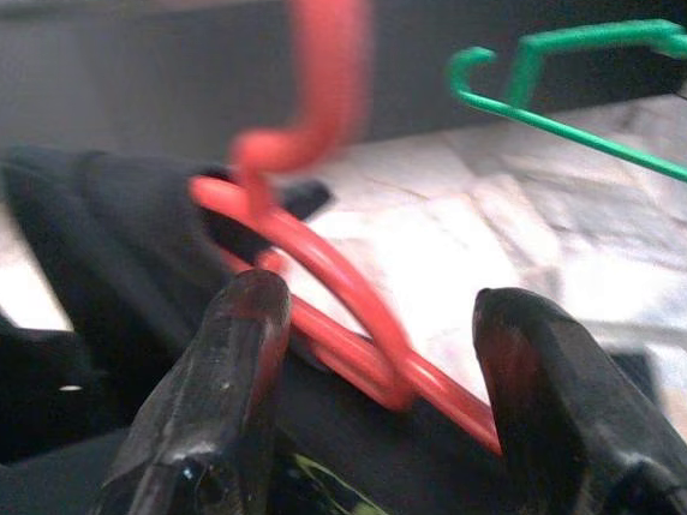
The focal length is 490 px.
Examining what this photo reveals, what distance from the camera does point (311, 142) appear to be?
0.365ft

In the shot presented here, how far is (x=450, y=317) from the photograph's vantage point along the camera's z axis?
98.5 cm

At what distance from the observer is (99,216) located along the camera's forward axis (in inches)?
6.17

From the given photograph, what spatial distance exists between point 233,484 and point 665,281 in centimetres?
120.6

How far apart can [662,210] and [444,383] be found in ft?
4.193

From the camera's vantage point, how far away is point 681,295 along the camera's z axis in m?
1.023

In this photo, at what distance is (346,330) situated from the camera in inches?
5.28

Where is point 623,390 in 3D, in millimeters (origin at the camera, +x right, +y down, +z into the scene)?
(37, 17, 65)

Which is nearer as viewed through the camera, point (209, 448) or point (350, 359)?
point (209, 448)

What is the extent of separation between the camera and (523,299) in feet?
0.290

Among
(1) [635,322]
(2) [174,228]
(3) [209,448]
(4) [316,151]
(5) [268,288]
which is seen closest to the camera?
(3) [209,448]

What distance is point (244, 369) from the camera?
0.067m

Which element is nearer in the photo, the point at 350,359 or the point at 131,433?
the point at 131,433

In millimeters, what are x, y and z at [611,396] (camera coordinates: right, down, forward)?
(34, 18, 63)

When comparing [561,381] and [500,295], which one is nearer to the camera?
[561,381]

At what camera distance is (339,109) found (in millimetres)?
81

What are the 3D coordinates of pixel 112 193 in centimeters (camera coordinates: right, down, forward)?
(-7.2, -2.0, 15.1)

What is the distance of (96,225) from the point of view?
6.25 inches

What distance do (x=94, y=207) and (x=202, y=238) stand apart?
0.152 ft

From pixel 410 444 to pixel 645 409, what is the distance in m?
0.079

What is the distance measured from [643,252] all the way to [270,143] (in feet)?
3.881

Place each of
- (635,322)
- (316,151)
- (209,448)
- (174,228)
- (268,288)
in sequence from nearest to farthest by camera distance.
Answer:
1. (209,448)
2. (268,288)
3. (316,151)
4. (174,228)
5. (635,322)

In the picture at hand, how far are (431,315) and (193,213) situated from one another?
0.890 meters
